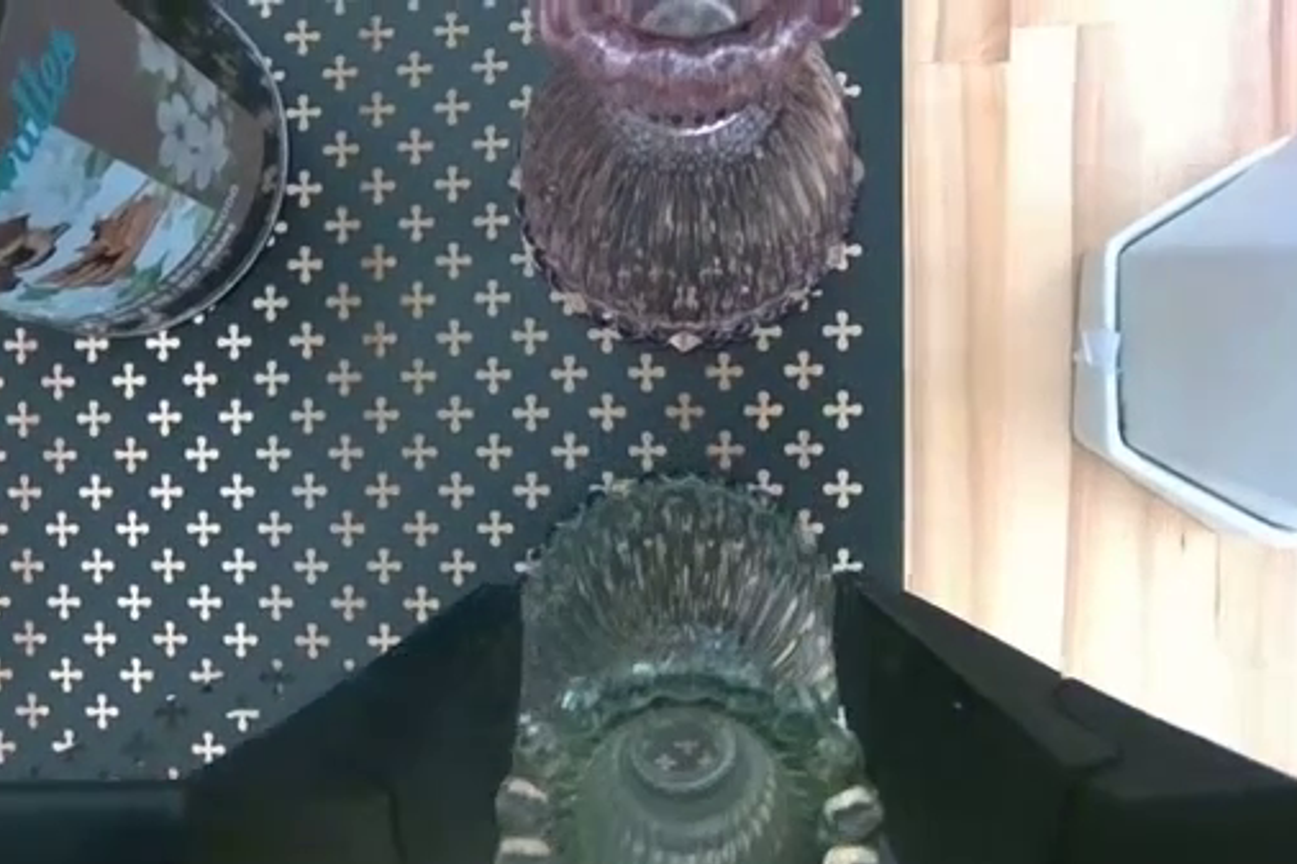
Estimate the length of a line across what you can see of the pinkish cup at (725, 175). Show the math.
Real size ≈ 6.2 cm
Endpoints: (519, 175), (862, 175)
Size in the image = 862 - 519 = 343 px
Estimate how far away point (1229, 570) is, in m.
0.296
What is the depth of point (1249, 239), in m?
0.203
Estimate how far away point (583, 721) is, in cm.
8.5
